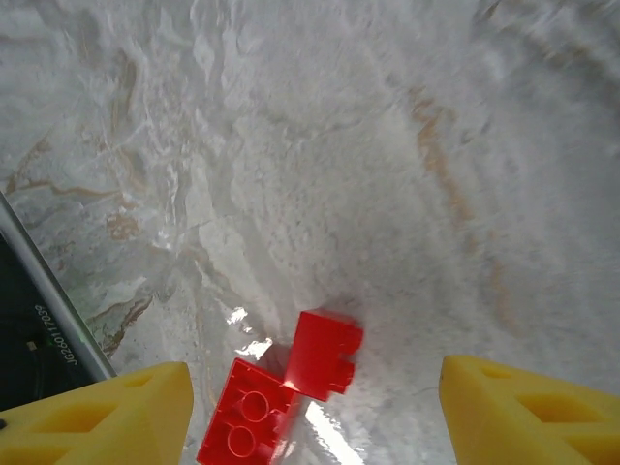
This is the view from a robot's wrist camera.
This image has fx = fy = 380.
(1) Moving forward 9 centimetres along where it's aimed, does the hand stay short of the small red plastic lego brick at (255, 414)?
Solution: No.
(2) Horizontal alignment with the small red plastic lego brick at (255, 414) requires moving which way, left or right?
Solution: Left.
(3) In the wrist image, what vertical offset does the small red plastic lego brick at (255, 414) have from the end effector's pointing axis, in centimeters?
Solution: Down: 6.7 centimetres.
